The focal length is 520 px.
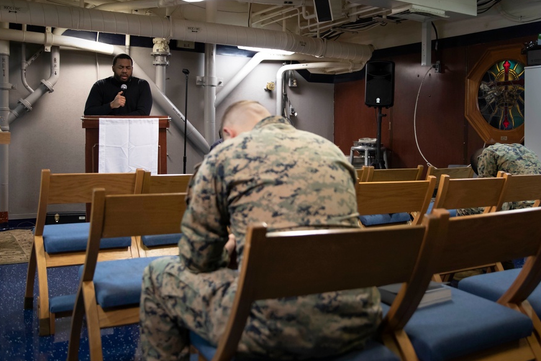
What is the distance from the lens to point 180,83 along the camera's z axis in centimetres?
761

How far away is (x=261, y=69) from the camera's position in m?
8.33

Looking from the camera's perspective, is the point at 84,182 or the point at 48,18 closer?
the point at 84,182

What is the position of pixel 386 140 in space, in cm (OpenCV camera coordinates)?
(180, -62, 794)

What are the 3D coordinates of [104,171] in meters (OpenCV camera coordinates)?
(-1.36, -0.07, 4.26)

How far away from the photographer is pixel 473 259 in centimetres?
137

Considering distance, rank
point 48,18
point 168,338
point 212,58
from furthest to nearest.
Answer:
point 212,58, point 48,18, point 168,338

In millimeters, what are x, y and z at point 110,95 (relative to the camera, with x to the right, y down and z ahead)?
(-1577, -836, 5139)

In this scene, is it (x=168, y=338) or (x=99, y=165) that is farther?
(x=99, y=165)

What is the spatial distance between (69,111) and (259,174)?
6226 mm

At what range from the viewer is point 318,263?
1071 millimetres

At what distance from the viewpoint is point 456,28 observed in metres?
6.78

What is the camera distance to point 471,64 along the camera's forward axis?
6.60 meters

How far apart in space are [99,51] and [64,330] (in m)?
4.89

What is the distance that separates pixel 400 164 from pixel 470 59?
1863 millimetres

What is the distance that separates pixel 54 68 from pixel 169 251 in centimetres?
478

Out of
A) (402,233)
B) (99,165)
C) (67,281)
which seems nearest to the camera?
(402,233)

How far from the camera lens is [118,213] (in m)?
1.71

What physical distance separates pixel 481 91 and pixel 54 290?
5470 millimetres

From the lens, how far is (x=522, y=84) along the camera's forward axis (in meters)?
6.04

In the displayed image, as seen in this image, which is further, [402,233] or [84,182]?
[84,182]

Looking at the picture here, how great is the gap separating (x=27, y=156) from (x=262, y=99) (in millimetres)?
3568

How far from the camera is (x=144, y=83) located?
17.1 feet
